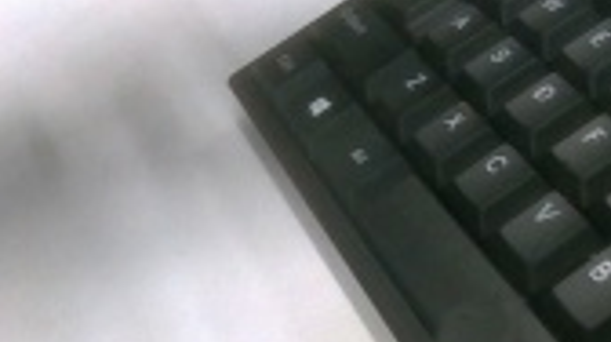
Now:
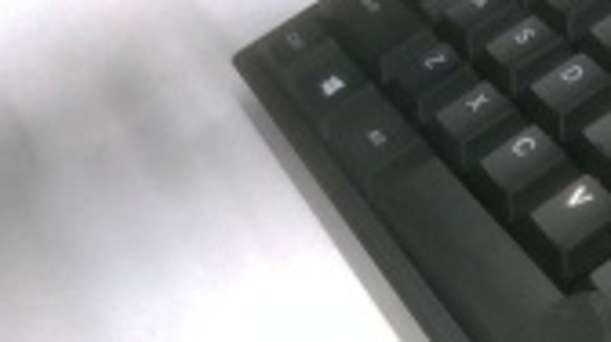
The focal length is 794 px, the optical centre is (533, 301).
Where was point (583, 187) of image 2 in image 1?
[551, 203]
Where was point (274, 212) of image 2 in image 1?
[266, 227]
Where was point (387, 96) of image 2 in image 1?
[370, 115]
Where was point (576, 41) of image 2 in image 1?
[549, 61]
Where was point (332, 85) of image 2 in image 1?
[319, 106]
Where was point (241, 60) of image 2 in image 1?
[237, 81]
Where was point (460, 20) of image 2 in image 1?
[441, 41]
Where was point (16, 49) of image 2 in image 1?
[29, 71]
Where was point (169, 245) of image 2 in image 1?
[167, 260]
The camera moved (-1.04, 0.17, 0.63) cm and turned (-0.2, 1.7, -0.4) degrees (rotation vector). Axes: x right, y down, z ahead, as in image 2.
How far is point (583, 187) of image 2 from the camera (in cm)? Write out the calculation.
Match in image 1: (551, 203)
Lens distortion: small
Without the rotation = (551, 203) rotated by (0.2, -1.7, 0.4) degrees = (528, 200)
Disparity in x = 528 − 583 = -55 px
Pixels from centre = 528 − 533 = -5 px
Depth = (focal length × move right − pixels from centre × move ahead) / disparity = (794 × (-1.04) − (-5) × 0.63) / (-55) = (-825.76 − (-3.15)) / (-55) = -822.61 / (-55) = 15.0 cm
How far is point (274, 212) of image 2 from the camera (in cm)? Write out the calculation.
Match in image 1: (266, 227)
Lens distortion: small
Without the rotation = (266, 227) rotated by (0.2, -1.7, 0.4) degrees = (240, 221)
Disparity in x = 240 − 274 = -34 px
Pixels from centre = 240 − 533 = -293 px
Depth = (focal length × move right − pixels from centre × move ahead) / disparity = (794 × (-1.04) − (-293) × 0.63) / (-34) = (-825.76 − (-184.59)) / (-34) = -641.17 / (-34) = 18.9 cm
